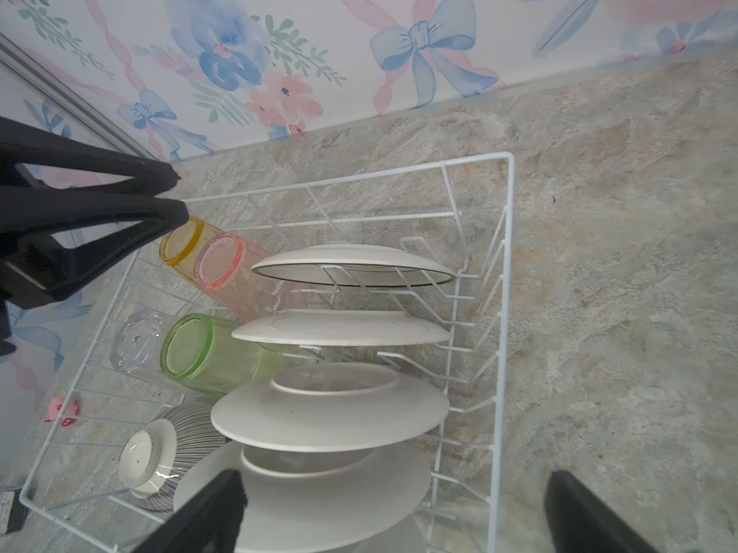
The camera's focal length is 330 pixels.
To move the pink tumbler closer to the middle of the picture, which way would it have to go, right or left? right
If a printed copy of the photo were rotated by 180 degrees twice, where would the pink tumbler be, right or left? left
